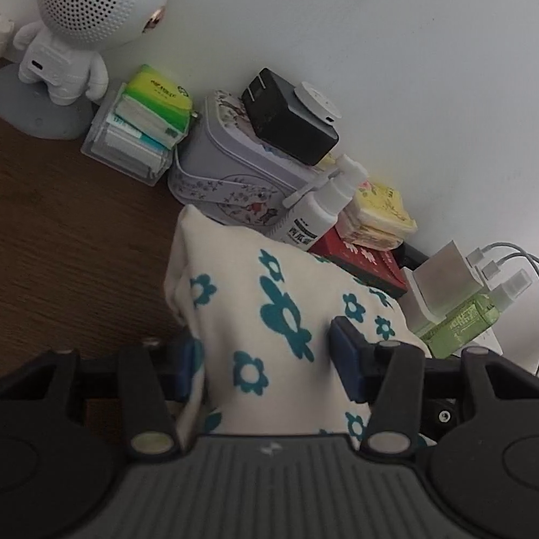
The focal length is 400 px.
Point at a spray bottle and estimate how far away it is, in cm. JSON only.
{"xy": [312, 216], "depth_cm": 26.6}
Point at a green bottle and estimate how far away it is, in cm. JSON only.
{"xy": [480, 311], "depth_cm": 32.8}
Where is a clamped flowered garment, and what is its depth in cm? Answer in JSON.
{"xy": [258, 303], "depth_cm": 13.8}
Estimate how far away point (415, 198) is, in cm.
40.7
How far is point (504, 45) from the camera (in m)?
0.294
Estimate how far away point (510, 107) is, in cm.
34.0
